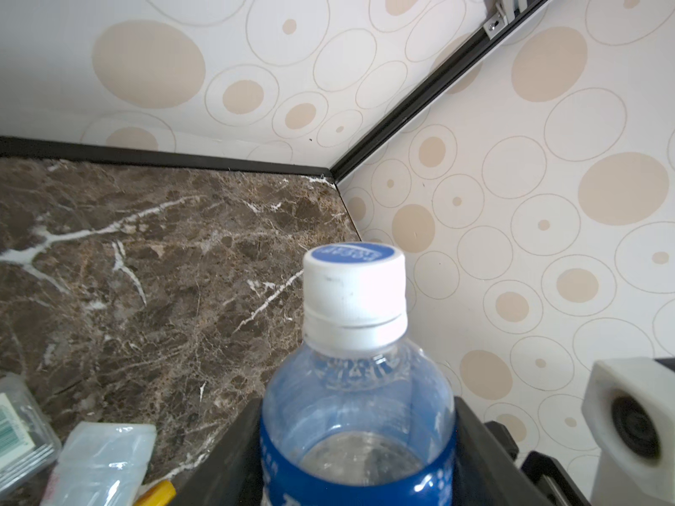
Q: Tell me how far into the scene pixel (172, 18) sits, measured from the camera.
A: roughly 28.5 cm
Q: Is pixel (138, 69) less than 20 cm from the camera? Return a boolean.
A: false
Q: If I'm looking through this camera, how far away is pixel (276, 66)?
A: roughly 38.5 cm
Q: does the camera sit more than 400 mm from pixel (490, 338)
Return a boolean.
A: true
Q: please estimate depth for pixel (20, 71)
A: roughly 27.3 cm
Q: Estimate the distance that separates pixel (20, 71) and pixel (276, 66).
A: roughly 24.6 cm
